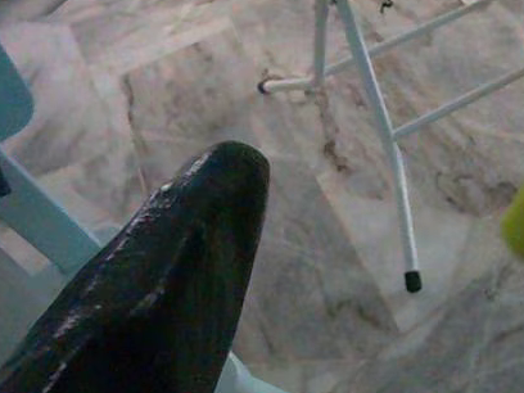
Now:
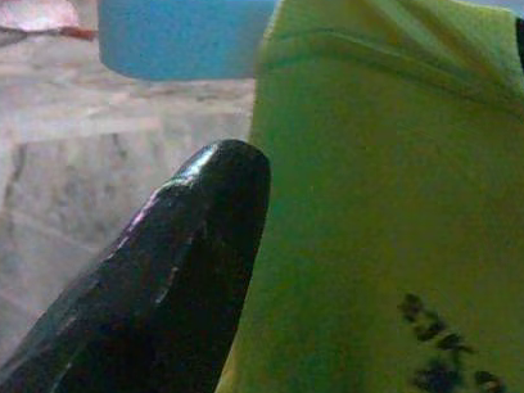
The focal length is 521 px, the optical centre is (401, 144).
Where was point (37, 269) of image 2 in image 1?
[178, 172]
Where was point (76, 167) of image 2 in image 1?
[175, 81]
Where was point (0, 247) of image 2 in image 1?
[143, 162]
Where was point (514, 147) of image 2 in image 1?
out of view
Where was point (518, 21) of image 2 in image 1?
out of view
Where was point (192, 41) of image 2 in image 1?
out of view
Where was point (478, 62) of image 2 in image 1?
out of view
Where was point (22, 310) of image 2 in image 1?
hidden
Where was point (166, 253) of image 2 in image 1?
on the gripper
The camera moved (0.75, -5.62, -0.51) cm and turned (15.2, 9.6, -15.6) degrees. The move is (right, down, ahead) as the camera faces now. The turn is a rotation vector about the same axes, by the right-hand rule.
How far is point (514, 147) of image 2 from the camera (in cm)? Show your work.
Match in image 1: out of view, so can't triangulate
Depth ≈ 11.0 cm
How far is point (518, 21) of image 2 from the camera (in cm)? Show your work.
Match in image 1: out of view, so can't triangulate
Depth ≈ 9.6 cm
